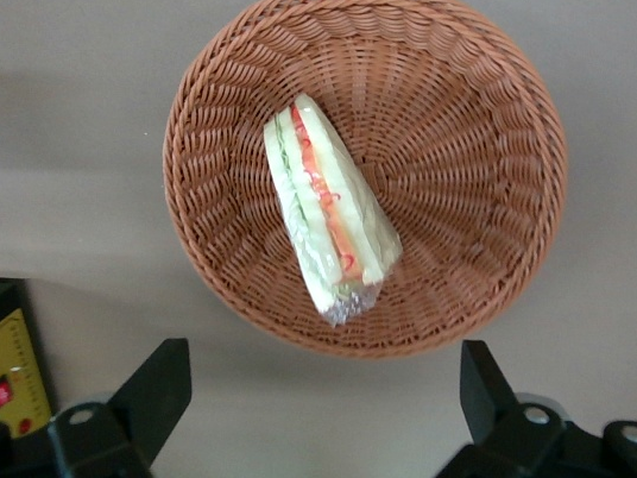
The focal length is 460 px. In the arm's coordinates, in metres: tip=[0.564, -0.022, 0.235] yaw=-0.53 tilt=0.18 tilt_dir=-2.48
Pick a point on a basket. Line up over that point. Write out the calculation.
Basket: pixel (479, 121)
Going straight down, the gripper lands at: (357, 209)
Gap right in the image: about 0.089 m
Gap up in the image: about 0.042 m
Image right, in the arm's axes = (cos(yaw), sin(yaw)) = (cos(-0.53), sin(-0.53)) = (0.863, -0.506)
Image up, in the arm's axes = (-sin(yaw), cos(yaw)) = (0.506, 0.863)
Move = gap right * image right + gap up * image up = 0.089 * (0.863, -0.506) + 0.042 * (0.506, 0.863) = (0.098, -0.009) m
Target = tip + move = (0.564, -0.022) + (0.098, -0.009) = (0.662, -0.031) m
Distance to move = sqrt(0.098^2 + (-0.009)^2) = 0.098 m
Lined up to begin with (within 0.02 m)? 0.098 >= 0.02, so no
